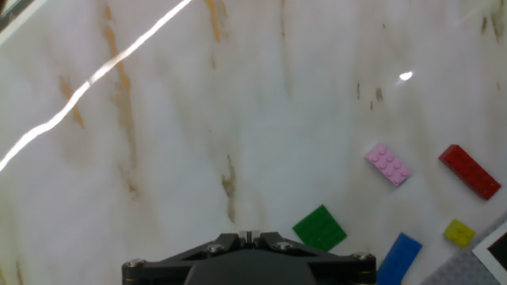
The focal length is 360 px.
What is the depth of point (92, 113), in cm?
30.1
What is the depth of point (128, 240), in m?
0.303
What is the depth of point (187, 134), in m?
0.299
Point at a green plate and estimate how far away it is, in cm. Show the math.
Position in the image: (320, 226)
Edges: (307, 216), (331, 247)
Span in the image = sqrt((331 - 307)**2 + (247 - 216)**2) = 39 px
Real span ~ 3.2 cm
Depth = focal length * real span / span in the image = 360 * 3.2 / 39 = 29.5 cm
